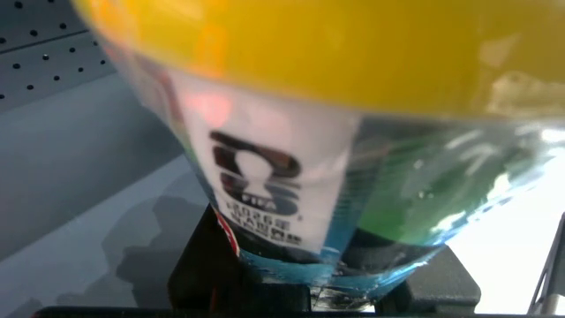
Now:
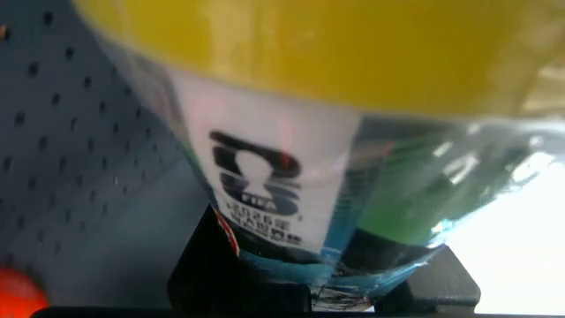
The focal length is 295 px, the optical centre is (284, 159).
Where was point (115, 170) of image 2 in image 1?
[28, 47]
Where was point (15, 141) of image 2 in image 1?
out of view
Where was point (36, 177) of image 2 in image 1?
out of view
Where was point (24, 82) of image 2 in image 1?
out of view
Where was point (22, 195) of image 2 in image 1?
out of view
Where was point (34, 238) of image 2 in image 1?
out of view
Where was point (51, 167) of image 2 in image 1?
out of view
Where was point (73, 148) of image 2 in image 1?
out of view
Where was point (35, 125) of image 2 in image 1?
out of view
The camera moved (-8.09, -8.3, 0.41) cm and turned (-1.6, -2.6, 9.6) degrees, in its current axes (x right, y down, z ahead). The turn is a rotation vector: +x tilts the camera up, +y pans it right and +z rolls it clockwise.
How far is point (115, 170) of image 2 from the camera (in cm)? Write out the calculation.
In image 1: (28, 47)
Lens distortion: small
Without the rotation = (28, 47) rotated by (1.6, 2.6, -9.6) degrees = (33, 84)
Shift in y = 84 - 170 = -86 px
Pixels from centre = 84 - 159 = -75 px
Depth = (focal length * move down - pixels from centre * move ahead) / shift = (295 * (-8.3) - (-75) * 0.41) / (-86) = (-2448.5 - (-30.75)) / (-86) = -2417.75 / (-86) = 28.1 cm
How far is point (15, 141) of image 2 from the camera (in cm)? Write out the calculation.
In image 1: out of view, so can't triangulate
Estimated depth ≈ 20.7 cm
